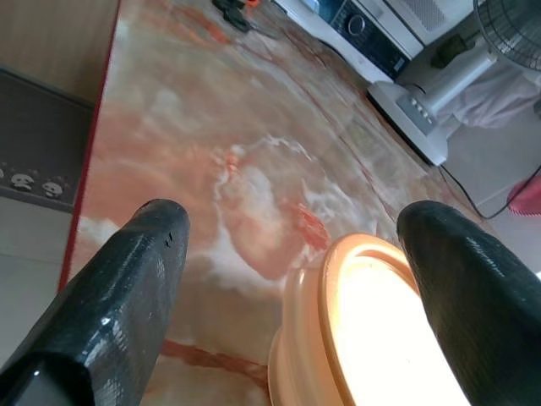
Prompt: is the spot at pixel x=475, y=320 behind the spot at pixel x=306, y=41 depth-wise
Answer yes or no.
Response: No

Prompt: is the spot at pixel x=156, y=213 more distant from the lens than the spot at pixel x=305, y=363
Answer yes or no.
Response: No

Prompt: From the spot at pixel x=156, y=213, how far is the spot at pixel x=489, y=134? I need it in metres.
Response: The real-world distance between the spot at pixel x=156, y=213 and the spot at pixel x=489, y=134 is approximately 1.120 m.

Prompt: the camera and the spot at pixel x=141, y=347 less than 0.16 m apart? Answer yes or no.
Response: Yes

Prompt: Camera distance of the spot at pixel x=506, y=251? I need it in metres.
Response: The distance between the lens and the spot at pixel x=506, y=251 is 0.071 m.

Prompt: Estimate the distance that separates the spot at pixel x=305, y=363 and the spot at pixel x=141, y=347. I need it in metres.
Response: distance from the spot at pixel x=305, y=363 to the spot at pixel x=141, y=347 is roughly 0.073 m

